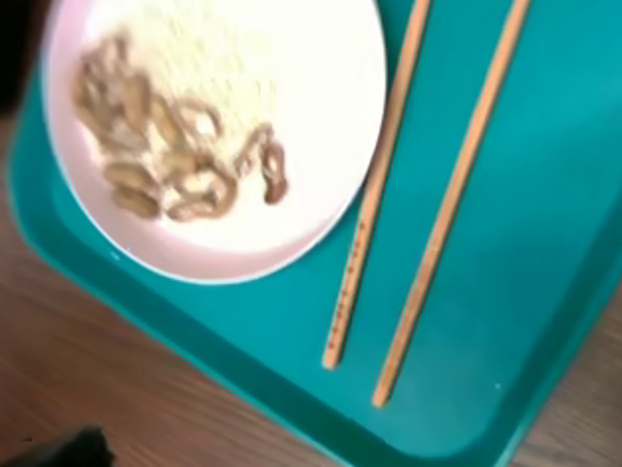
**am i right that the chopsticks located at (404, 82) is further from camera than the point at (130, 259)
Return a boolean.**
False

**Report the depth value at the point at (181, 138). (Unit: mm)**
321 millimeters.

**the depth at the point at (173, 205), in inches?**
13.0 inches.

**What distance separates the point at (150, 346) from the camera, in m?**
0.370 meters.

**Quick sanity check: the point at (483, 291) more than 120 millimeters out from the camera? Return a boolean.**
True

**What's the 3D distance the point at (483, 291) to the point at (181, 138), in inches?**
6.3 inches.

